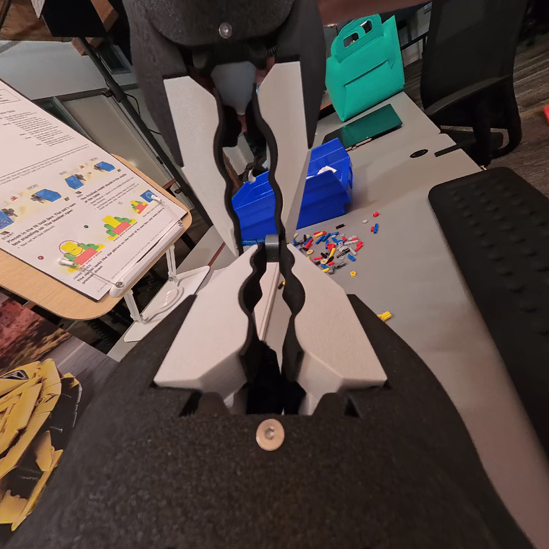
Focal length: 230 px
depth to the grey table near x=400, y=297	0.275 metres
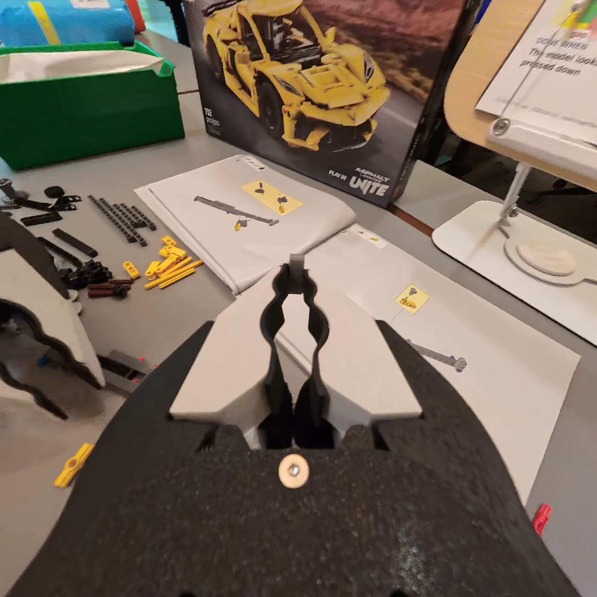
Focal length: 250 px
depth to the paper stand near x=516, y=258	0.302 metres
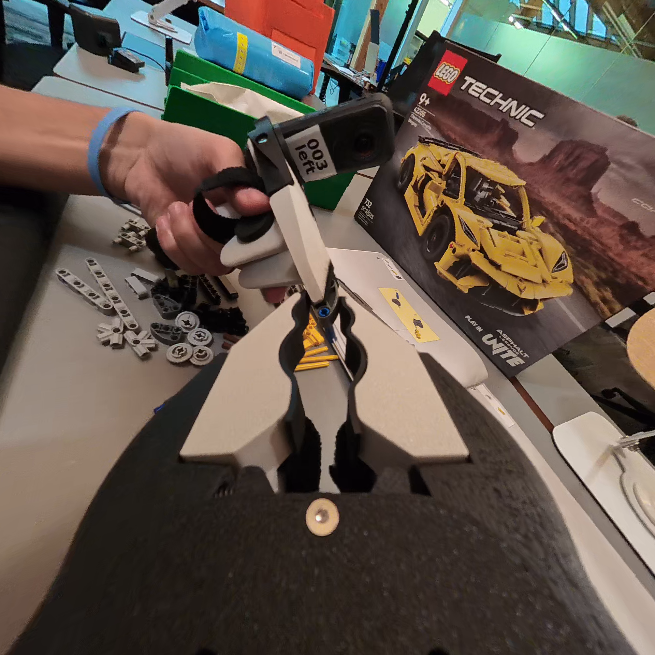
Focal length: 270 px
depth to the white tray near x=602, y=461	0.339 metres
